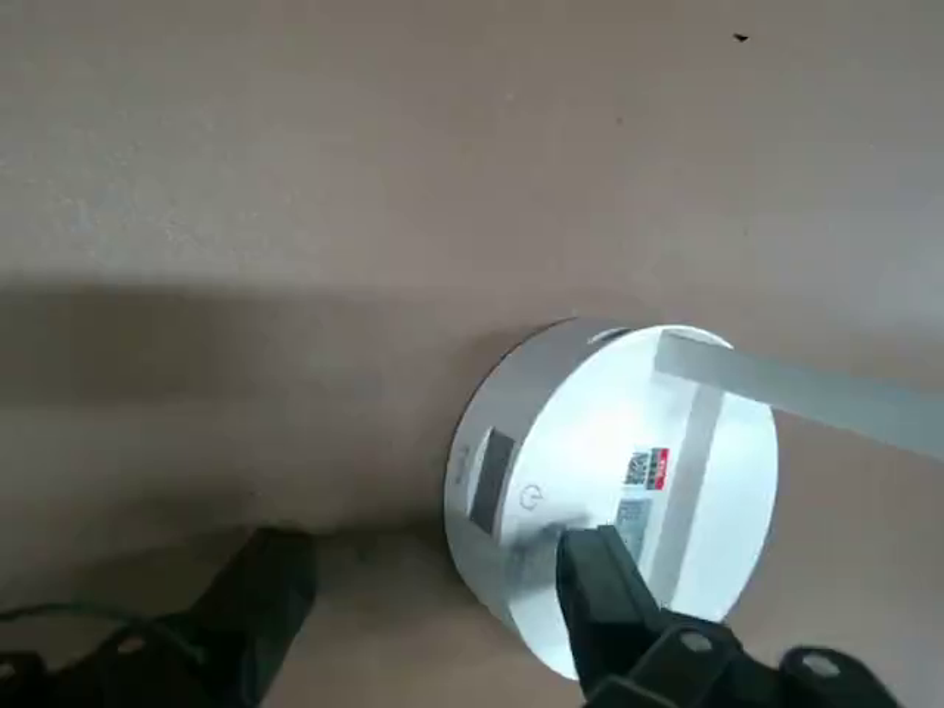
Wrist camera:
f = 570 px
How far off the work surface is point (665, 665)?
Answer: It's 10.6 centimetres up.
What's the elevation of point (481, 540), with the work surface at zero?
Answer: Its height is 2.5 centimetres.
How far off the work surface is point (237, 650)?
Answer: It's 6.7 centimetres up.
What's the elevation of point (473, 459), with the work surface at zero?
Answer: Its height is 1.5 centimetres.
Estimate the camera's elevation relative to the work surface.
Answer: The camera is at 16.3 centimetres.
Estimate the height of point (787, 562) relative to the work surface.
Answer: It's 0.0 centimetres up.
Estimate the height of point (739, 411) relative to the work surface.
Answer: Its height is 3.7 centimetres.
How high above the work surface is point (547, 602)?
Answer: Its height is 3.7 centimetres.
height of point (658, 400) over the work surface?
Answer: Its height is 3.3 centimetres.
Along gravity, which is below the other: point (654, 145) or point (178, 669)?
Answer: It's point (654, 145).
